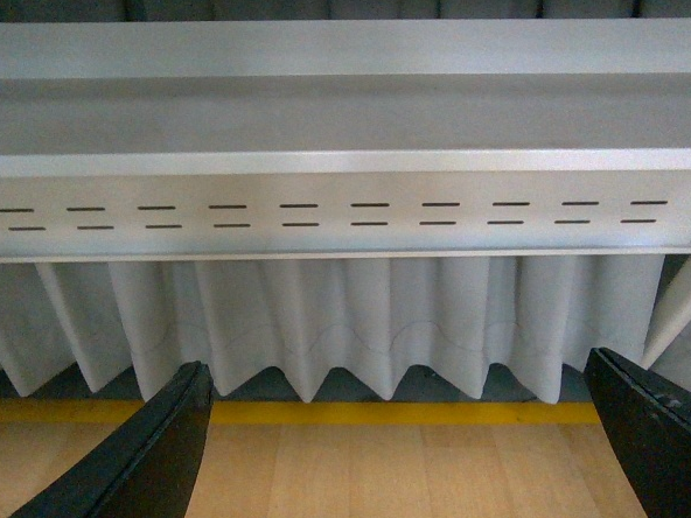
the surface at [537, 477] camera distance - 703 millimeters
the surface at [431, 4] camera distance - 556 millimeters
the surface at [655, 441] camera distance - 79 millimeters
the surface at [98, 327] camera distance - 798 millimeters
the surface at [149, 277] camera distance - 726 millimeters
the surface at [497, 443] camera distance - 753 millimeters
